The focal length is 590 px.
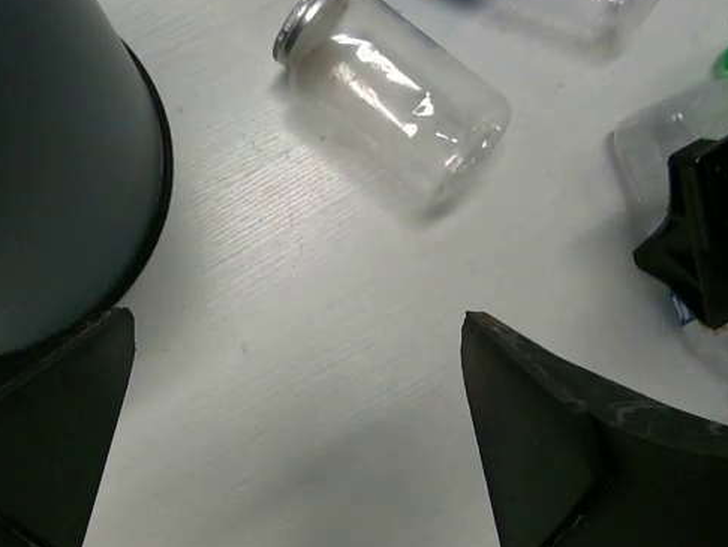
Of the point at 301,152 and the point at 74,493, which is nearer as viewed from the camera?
the point at 74,493

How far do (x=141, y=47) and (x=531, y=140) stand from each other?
25.4cm

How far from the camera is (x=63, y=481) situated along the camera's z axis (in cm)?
10.7

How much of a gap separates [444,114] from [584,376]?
0.25 metres

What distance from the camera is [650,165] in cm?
39.7

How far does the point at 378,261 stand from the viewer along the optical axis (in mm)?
365

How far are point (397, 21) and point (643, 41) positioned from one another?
185 millimetres

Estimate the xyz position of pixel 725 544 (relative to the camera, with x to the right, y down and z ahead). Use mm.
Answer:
(35, 26, 60)

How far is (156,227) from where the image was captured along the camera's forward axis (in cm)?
33.9

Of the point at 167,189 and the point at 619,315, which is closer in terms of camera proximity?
the point at 167,189

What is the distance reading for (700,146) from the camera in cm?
28.1

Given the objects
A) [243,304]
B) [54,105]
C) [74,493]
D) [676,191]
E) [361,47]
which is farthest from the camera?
[243,304]

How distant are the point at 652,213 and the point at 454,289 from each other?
14.2 cm

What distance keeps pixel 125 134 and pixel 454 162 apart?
0.18 meters

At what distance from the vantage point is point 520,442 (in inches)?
4.26

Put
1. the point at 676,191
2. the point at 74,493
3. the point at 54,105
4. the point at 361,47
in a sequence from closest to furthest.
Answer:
the point at 74,493 < the point at 54,105 < the point at 676,191 < the point at 361,47

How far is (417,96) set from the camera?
328 mm

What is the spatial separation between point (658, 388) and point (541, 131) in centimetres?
18.0

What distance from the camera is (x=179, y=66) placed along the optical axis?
354 millimetres

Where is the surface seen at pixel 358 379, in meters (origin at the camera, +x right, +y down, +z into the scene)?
(-0.004, 0.064, 0.358)

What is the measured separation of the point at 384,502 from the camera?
14.01 inches

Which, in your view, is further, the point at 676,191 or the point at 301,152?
the point at 301,152

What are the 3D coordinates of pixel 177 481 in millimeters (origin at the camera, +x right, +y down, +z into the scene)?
(-109, 122, 338)
